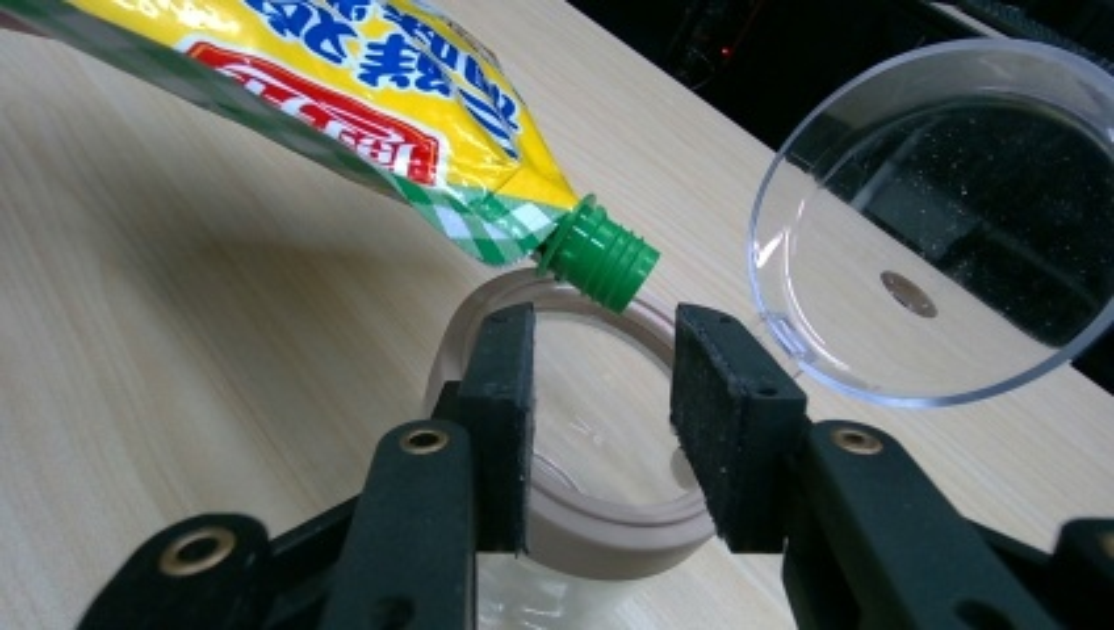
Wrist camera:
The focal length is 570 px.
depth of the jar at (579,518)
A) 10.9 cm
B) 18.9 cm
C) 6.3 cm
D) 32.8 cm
A) 10.9 cm
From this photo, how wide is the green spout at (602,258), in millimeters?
20 mm
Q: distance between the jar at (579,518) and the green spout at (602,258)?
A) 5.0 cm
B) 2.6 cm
A) 5.0 cm
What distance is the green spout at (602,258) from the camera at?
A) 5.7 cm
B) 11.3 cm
B) 11.3 cm
